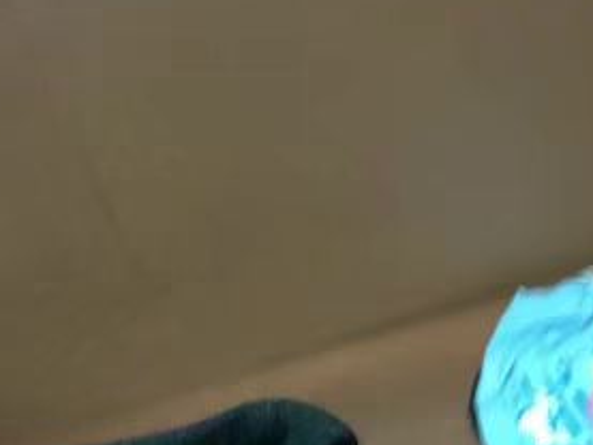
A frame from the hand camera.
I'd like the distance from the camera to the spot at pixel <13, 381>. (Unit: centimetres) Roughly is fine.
It's 79 centimetres away.
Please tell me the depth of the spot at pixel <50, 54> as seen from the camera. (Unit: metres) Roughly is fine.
About 0.58 metres.
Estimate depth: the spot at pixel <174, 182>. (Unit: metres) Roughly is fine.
It's roughly 0.68 metres from the lens.
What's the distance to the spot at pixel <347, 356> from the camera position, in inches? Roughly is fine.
Close to 33 inches.
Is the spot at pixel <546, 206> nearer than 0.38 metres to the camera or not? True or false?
false
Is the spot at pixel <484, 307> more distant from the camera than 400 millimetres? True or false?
true
